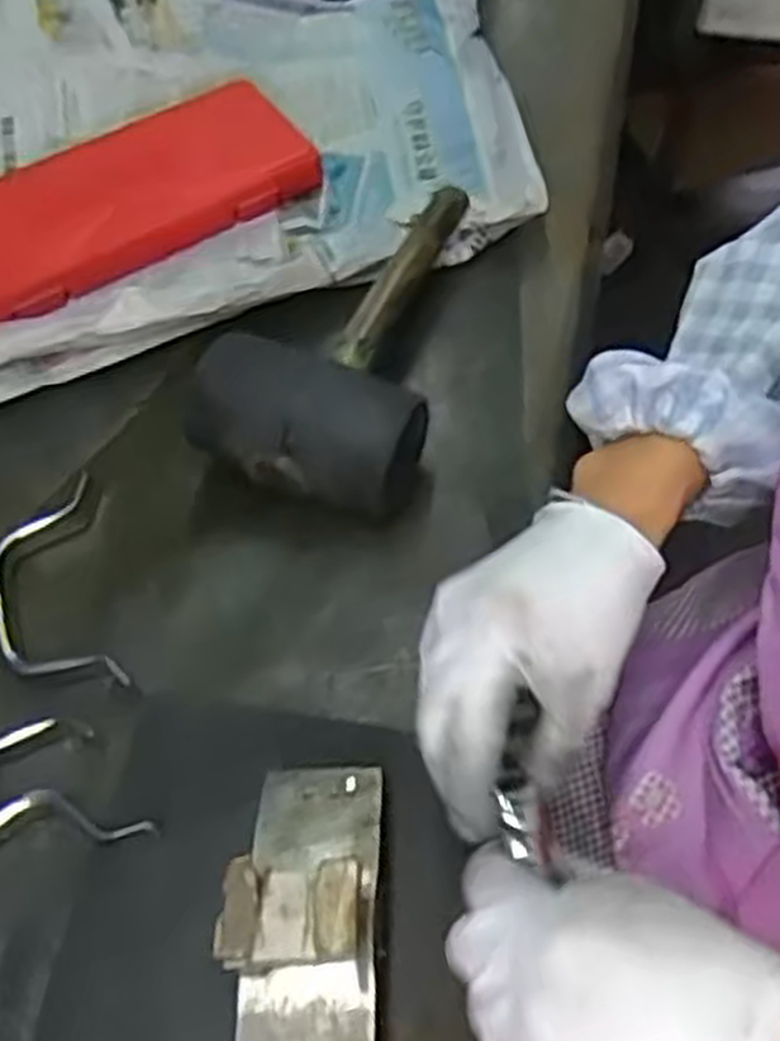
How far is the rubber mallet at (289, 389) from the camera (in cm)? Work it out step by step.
Endpoints: (440, 188), (380, 516)
Physical size ≈ 19.0 cm
Size in the image = √((440 − 380)² + (516 − 188)²) = 333 px
Focal length ≈ 1010 px
Distance = focal length × physical size ÷ size in the image = 1010 × 19.0 ÷ 333 = 57.6 cm
